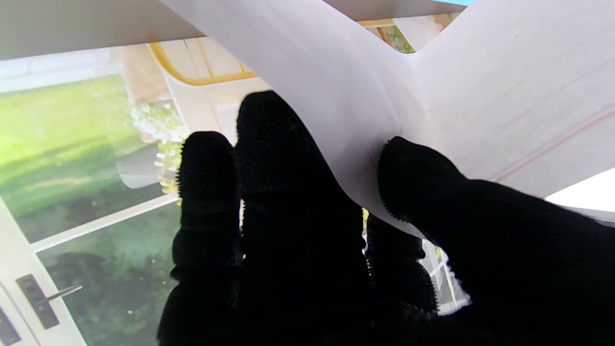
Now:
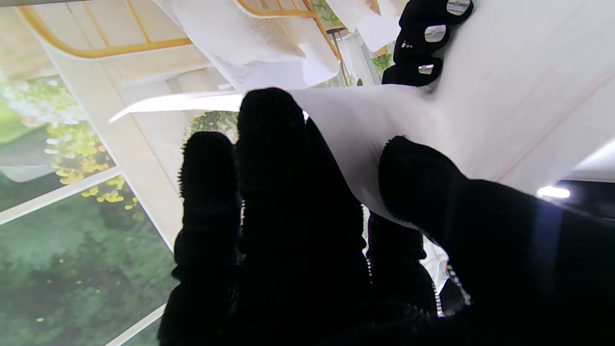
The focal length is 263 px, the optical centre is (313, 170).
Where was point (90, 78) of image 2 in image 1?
[195, 102]
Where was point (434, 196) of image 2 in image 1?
on the gripper
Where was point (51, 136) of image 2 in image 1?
[160, 151]
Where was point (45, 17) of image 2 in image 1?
[168, 51]
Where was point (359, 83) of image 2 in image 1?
hidden
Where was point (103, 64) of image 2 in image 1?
[206, 91]
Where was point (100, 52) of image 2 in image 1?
[204, 81]
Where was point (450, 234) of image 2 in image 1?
on the gripper
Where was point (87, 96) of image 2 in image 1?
[190, 118]
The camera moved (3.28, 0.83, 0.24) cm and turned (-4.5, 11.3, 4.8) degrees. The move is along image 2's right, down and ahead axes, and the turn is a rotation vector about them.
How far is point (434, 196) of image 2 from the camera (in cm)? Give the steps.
In image 1: it moves with the camera, so can't triangulate
Depth by eye ~ 7.2 cm
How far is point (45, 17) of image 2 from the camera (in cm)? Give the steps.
In image 1: (168, 51)
Lens distortion: too large to triangulate
Depth by eye ~ 31.3 cm
